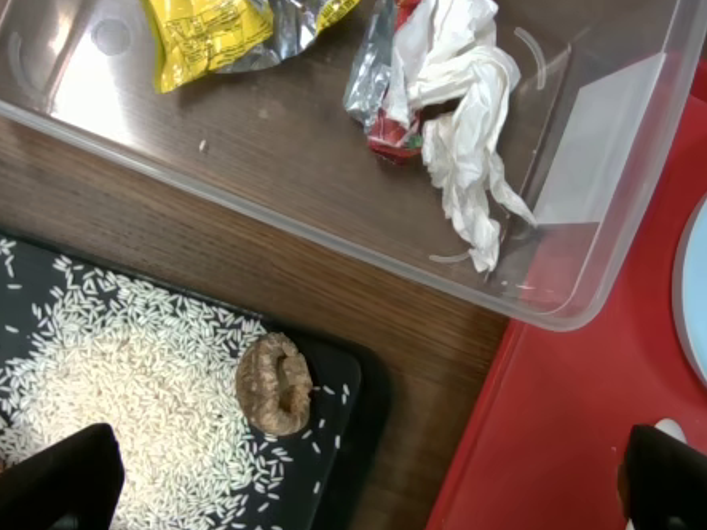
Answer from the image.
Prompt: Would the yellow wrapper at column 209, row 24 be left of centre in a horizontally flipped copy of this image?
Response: No

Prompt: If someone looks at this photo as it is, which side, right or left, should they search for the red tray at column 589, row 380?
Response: Right

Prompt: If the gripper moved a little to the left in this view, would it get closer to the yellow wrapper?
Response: Yes

